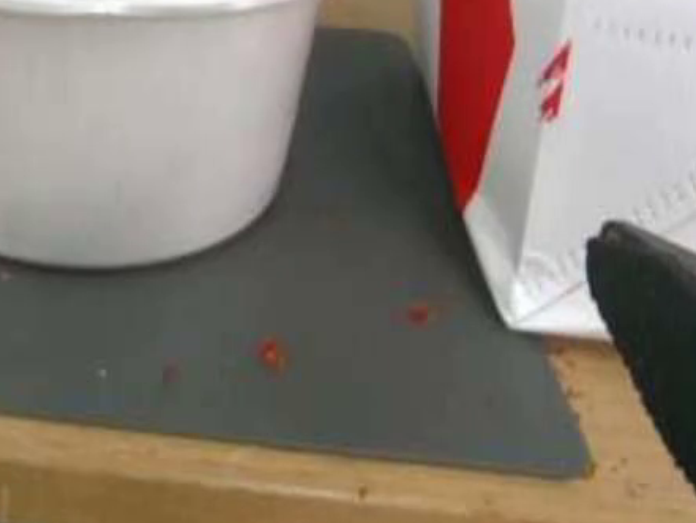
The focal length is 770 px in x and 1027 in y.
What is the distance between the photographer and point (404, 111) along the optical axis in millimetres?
507

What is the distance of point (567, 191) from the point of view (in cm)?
29.9

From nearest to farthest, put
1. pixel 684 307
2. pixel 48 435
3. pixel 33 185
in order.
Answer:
pixel 684 307
pixel 48 435
pixel 33 185

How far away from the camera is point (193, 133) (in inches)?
11.13

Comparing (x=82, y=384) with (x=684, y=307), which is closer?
(x=684, y=307)

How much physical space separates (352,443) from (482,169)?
0.386 ft

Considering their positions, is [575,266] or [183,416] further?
[575,266]

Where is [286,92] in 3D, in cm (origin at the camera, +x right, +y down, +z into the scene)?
(-2.7, -5.3, 31.7)

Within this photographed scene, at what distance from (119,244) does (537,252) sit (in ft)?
0.526

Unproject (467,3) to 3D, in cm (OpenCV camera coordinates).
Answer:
(4.9, -8.3, 34.2)

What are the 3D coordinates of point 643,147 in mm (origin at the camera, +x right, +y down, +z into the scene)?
(101, -30, 293)

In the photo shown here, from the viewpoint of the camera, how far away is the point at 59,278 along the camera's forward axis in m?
0.298

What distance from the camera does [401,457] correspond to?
26.4 centimetres

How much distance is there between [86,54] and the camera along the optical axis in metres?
0.249

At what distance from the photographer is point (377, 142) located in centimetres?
46.2

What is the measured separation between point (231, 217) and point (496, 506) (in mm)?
135

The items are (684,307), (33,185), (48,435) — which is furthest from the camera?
(33,185)

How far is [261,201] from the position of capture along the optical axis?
338 mm

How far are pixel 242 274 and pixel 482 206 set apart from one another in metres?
0.104

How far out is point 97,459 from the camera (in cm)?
23.3

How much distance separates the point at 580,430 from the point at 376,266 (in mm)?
107

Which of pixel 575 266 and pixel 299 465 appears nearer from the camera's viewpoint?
pixel 299 465

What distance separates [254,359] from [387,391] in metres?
0.050
